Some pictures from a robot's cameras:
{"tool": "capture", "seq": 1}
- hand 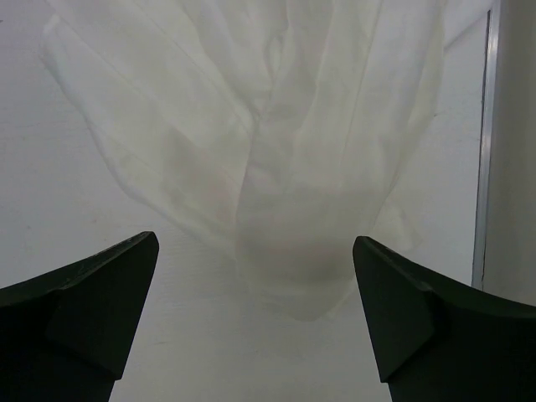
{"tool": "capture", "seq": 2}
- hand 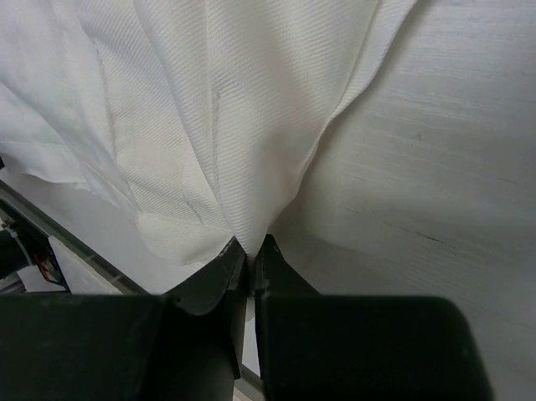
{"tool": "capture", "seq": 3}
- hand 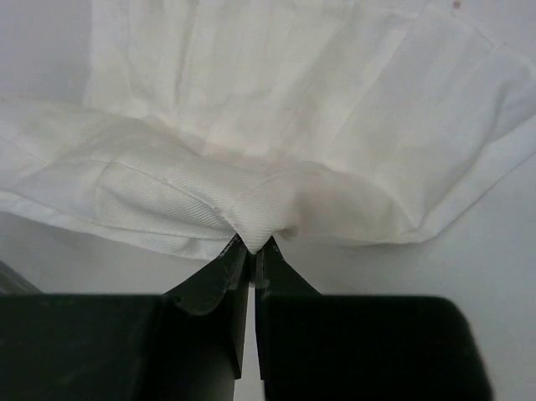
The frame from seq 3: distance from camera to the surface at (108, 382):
30 millimetres
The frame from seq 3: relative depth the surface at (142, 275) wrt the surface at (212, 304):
330 millimetres
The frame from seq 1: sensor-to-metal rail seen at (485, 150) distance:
335 millimetres
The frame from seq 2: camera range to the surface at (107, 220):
281 millimetres
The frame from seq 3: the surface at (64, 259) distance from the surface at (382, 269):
420 millimetres
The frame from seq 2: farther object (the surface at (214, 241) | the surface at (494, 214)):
the surface at (214, 241)
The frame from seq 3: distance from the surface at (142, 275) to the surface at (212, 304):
365 millimetres
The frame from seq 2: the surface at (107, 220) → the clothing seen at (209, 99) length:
217 millimetres
